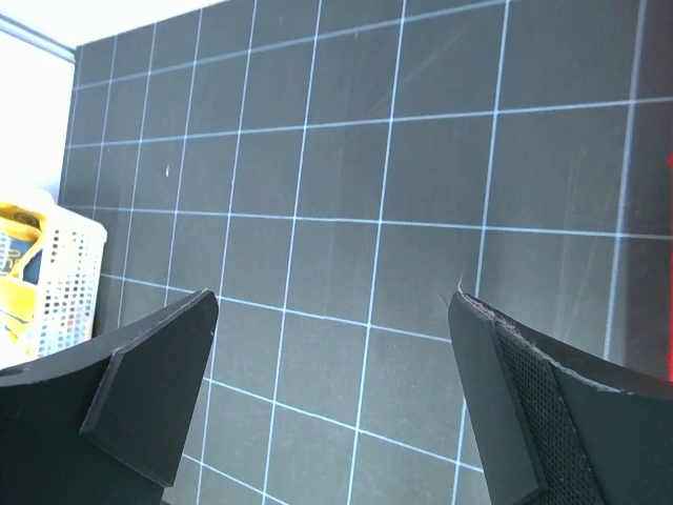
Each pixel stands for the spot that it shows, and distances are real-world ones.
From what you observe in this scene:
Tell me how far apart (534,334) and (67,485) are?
4.20 inches

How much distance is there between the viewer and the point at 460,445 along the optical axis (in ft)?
1.230

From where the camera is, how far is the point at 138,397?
0.093 metres

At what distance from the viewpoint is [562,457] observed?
0.249 feet

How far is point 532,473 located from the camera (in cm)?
8.6

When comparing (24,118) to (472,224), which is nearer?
(472,224)

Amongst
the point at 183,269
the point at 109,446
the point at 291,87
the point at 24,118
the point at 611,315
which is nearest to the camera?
the point at 109,446

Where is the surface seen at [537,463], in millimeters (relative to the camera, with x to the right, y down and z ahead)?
(42, 44, 85)

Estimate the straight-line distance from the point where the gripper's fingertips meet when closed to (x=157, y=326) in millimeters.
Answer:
64

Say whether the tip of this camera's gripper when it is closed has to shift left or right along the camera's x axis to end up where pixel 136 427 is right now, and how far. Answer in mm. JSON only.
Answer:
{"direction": "left", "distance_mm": 43}

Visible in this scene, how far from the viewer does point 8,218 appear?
664 millimetres

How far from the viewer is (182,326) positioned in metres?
0.116

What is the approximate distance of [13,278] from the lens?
0.628 metres

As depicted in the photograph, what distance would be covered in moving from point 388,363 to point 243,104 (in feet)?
1.219

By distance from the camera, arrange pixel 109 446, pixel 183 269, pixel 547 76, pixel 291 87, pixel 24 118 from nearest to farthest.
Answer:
pixel 109 446 < pixel 547 76 < pixel 291 87 < pixel 183 269 < pixel 24 118

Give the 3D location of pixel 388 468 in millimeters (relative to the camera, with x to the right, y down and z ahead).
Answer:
(50, 215, 407)

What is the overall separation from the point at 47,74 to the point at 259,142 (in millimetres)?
549

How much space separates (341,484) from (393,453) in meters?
0.073

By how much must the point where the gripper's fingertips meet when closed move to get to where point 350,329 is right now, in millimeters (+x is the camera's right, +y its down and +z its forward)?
(16, 65, 288)

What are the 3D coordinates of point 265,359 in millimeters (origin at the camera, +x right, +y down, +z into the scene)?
(-86, 128, 490)

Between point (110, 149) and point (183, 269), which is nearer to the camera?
point (183, 269)

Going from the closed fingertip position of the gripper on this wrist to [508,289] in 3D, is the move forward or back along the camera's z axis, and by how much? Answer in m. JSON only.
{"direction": "forward", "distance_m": 0.214}

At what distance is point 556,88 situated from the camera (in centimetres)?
35.5

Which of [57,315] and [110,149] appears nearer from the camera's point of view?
[57,315]

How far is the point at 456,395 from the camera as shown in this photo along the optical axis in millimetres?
380

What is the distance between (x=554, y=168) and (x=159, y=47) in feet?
1.956

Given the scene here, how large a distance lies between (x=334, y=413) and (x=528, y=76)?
38.2 centimetres
